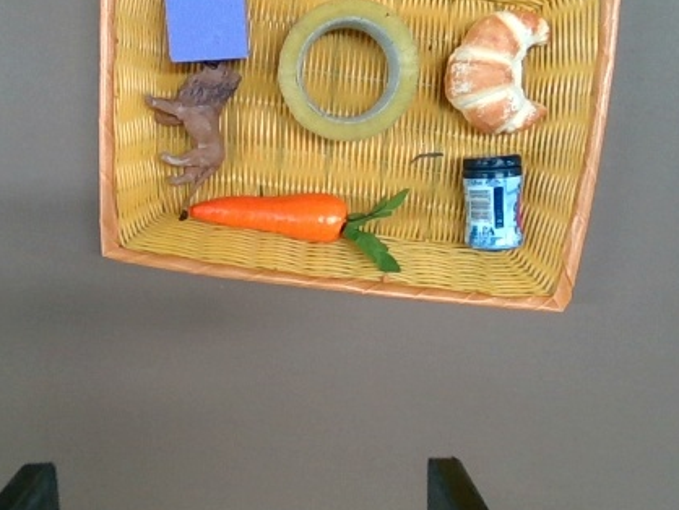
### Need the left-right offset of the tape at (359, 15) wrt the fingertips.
Just about 0.071 m right.

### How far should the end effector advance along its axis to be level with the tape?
About 0.349 m, forward only.

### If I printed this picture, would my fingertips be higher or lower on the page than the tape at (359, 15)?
In the picture, the fingertips appear lower than the tape at (359, 15).

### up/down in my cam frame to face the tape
Up from the camera's view.

